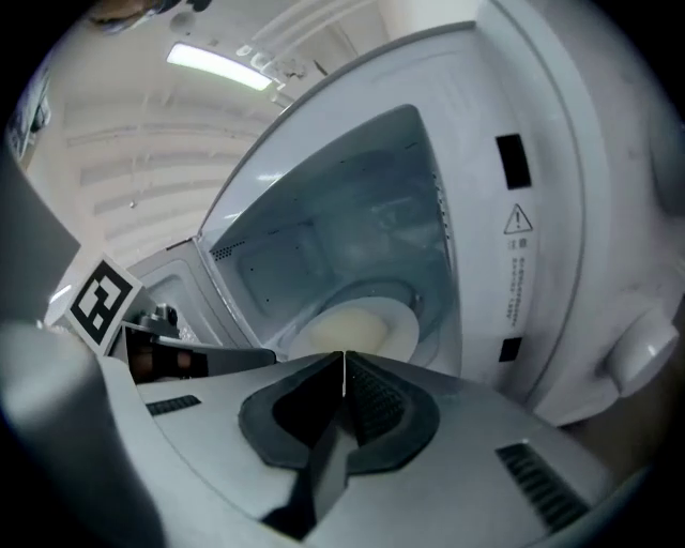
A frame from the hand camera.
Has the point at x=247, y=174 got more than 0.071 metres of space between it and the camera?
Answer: Yep
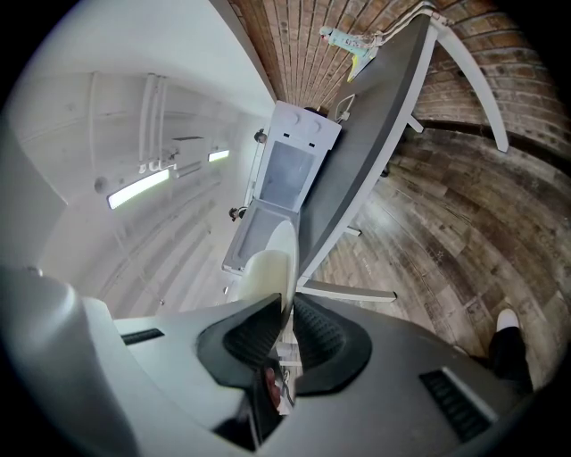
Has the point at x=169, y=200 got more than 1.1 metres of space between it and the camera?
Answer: Yep
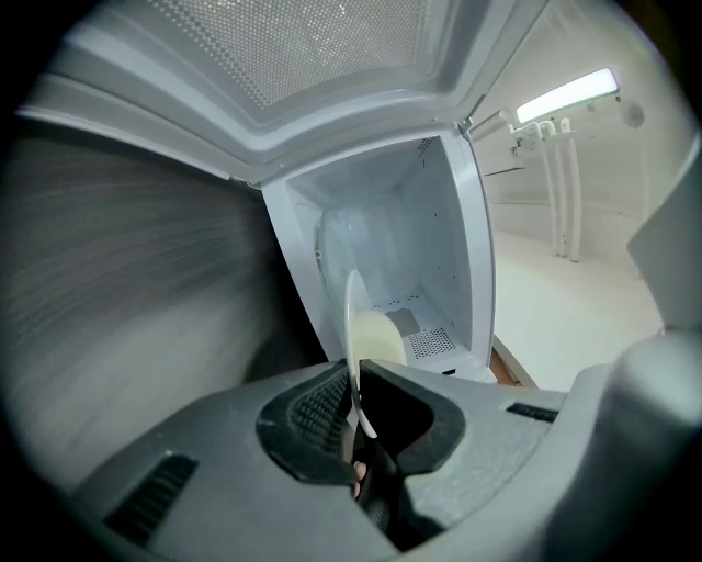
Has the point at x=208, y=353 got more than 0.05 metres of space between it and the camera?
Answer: Yep
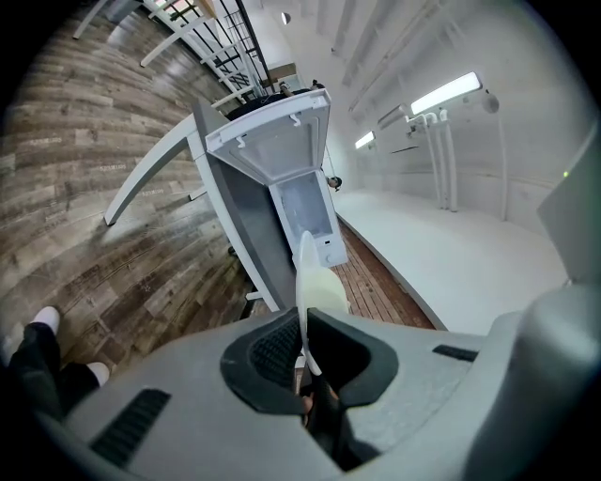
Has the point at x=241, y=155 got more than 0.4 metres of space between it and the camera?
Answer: Nope
